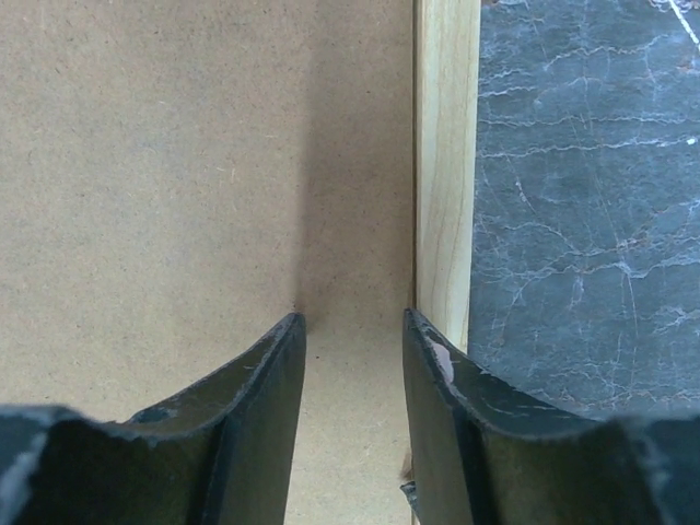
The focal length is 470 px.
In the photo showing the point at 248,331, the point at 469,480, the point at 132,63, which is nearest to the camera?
the point at 469,480

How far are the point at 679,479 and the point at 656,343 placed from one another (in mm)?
169

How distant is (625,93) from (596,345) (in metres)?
0.09

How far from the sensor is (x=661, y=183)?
152 mm

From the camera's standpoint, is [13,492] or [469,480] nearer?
[13,492]

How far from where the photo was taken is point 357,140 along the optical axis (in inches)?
5.41

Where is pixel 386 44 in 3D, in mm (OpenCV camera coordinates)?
(10, -61, 133)

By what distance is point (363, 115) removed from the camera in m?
0.14

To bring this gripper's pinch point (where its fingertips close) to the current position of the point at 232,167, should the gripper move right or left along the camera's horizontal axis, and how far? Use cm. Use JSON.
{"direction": "left", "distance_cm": 3.4}

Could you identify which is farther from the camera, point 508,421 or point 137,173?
point 137,173

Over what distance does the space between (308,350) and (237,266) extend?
0.04 meters

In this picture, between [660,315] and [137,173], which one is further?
[660,315]

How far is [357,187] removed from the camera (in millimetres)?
141

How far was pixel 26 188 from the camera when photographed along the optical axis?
0.14 meters

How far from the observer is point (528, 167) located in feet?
0.49

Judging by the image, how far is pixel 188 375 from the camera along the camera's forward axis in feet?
0.51

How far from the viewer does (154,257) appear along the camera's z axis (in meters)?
0.14

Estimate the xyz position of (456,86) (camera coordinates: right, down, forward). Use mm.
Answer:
(31, -51, 135)

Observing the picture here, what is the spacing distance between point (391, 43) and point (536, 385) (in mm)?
129

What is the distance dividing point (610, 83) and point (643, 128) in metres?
0.02

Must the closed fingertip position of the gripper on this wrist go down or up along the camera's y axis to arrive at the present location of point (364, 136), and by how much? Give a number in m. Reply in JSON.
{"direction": "up", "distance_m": 0.056}

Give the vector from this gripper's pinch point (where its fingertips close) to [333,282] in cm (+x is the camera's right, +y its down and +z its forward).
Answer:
(-0.5, -1.3, 0.0)

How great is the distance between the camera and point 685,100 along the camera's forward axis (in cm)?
14.5

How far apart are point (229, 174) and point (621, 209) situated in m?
0.13

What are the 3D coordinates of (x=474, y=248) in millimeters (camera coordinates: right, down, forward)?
(41, -5, 156)

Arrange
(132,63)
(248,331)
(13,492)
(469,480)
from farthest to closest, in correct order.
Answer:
1. (248,331)
2. (132,63)
3. (469,480)
4. (13,492)

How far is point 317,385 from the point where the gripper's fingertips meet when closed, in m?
0.03
